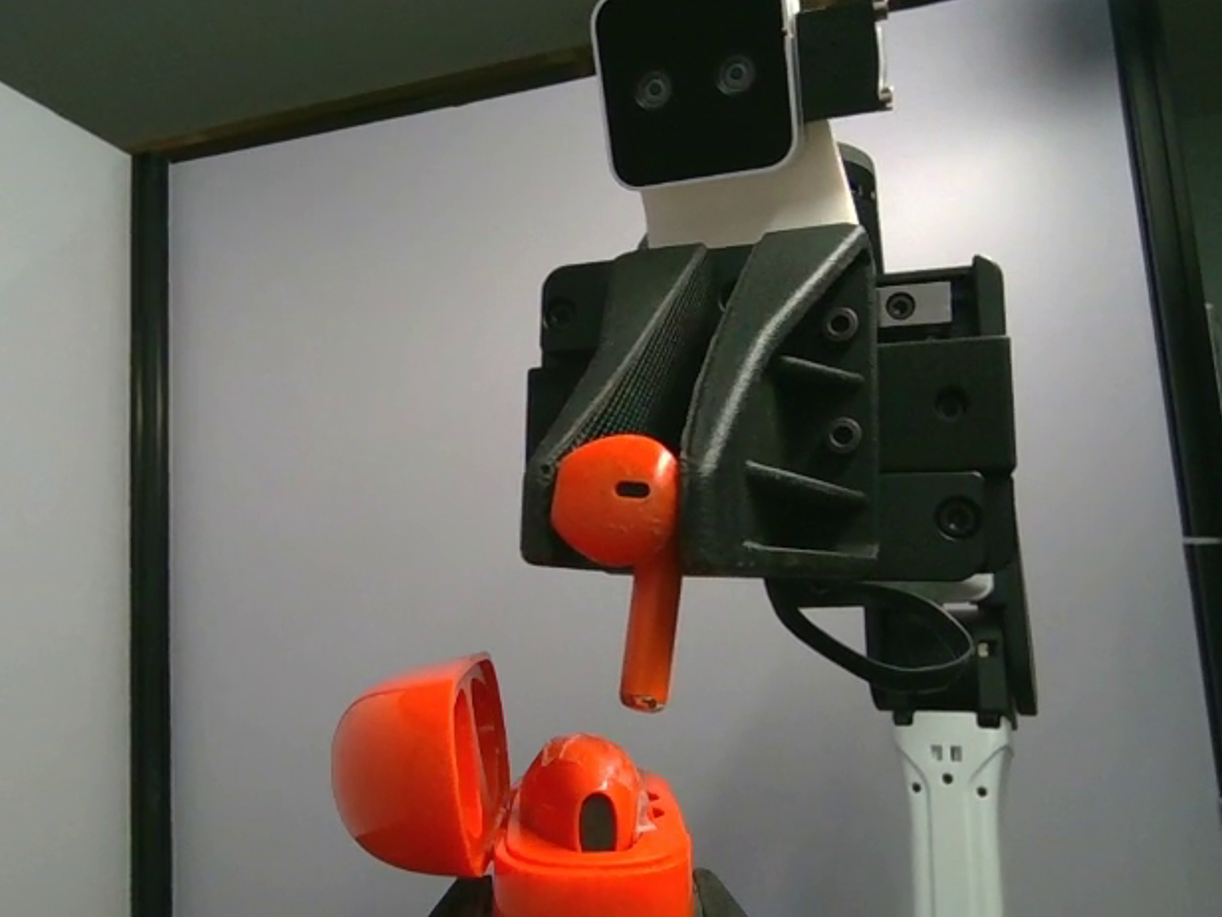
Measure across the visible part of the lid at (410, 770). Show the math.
Physical span: about 1.8 cm
Edges: (334, 777), (506, 762)
Span in the image = sqrt((506 - 334)^2 + (777 - 762)^2) = 173 px
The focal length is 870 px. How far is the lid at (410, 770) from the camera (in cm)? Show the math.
Distance from the camera = focal length * physical span / span in the image = 870 * 1.8 / 173 = 9.1 cm
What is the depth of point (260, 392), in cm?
95.8
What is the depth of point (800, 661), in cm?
77.7
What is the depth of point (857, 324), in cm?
15.6
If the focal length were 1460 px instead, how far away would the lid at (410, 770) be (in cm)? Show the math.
Distance from the camera = focal length * physical span / span in the image = 1460 * 1.8 / 173 = 15.2 cm
